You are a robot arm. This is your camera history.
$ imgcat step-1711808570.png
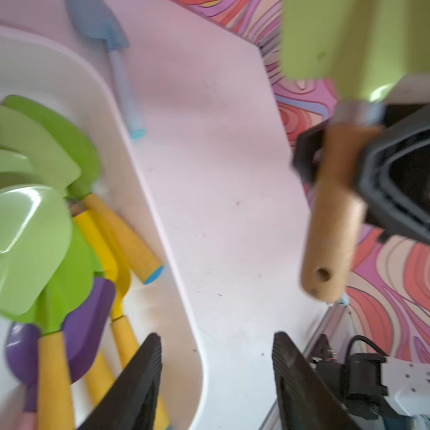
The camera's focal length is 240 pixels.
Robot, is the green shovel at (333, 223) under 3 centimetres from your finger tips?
no
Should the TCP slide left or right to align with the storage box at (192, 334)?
left
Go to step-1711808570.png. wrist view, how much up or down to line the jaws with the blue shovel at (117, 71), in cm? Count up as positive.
10.0
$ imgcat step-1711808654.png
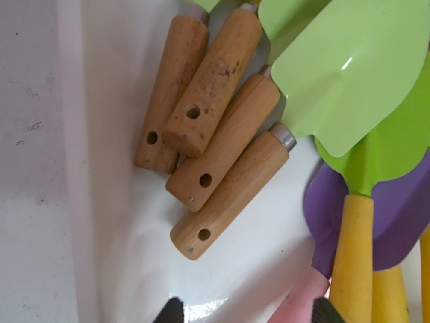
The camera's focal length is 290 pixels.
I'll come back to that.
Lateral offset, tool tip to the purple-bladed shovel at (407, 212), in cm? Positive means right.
10.2
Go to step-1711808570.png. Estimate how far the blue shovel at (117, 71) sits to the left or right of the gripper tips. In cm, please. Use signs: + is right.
-13.1
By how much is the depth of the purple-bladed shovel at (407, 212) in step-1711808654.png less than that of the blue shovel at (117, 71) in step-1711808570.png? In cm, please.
13.7
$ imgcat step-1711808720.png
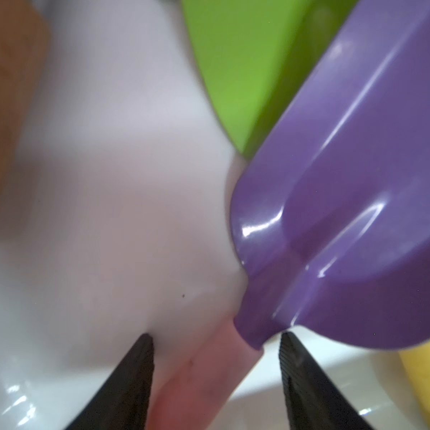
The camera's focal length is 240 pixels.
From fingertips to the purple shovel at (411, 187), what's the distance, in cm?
8.4
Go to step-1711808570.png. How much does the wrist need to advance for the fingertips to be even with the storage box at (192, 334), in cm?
10.0
